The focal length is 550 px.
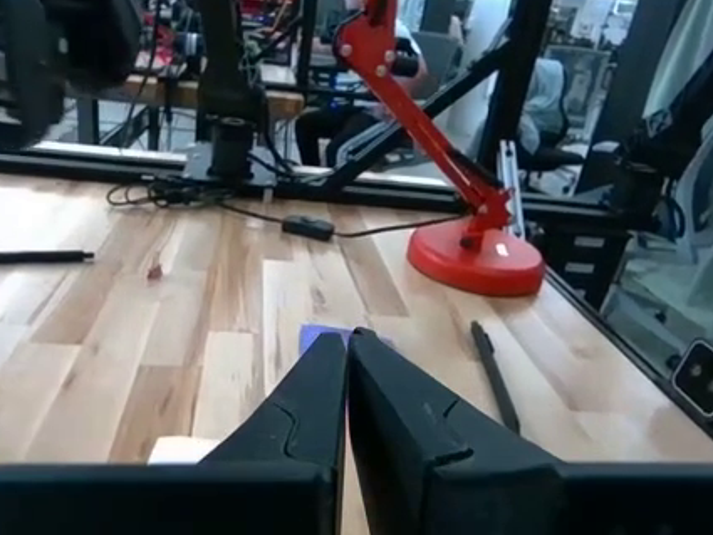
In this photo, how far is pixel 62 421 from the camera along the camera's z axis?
1.013ft

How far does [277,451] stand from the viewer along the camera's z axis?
0.060 metres

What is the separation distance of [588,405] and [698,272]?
8.158 ft

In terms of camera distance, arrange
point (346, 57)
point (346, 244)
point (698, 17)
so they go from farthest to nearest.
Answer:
point (698, 17) > point (346, 244) > point (346, 57)

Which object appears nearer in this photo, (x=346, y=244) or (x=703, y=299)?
(x=346, y=244)

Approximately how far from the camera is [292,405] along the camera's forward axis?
0.237 feet

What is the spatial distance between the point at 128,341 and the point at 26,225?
0.251 metres

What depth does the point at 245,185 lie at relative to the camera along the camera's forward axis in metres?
0.715

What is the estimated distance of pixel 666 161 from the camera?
0.793 metres

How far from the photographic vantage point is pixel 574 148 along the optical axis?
335.5 cm

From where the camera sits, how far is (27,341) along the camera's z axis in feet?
1.217

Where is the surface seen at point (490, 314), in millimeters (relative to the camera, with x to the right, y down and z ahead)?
(125, 44, 529)

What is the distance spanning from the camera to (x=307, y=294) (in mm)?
504

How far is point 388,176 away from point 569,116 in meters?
3.176

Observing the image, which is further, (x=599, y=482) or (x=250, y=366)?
(x=250, y=366)

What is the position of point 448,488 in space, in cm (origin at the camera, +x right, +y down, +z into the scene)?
(0.9, 2.2, 5.6)

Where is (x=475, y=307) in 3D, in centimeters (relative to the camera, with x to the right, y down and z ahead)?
(11.2, 3.8, 53.5)

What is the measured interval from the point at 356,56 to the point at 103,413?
1.167 feet

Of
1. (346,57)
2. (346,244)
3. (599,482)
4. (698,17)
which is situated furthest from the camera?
(698,17)

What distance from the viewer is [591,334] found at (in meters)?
0.523

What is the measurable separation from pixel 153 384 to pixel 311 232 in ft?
1.018

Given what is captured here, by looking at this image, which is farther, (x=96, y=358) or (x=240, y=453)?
(x=96, y=358)

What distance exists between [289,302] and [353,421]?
1.306 ft
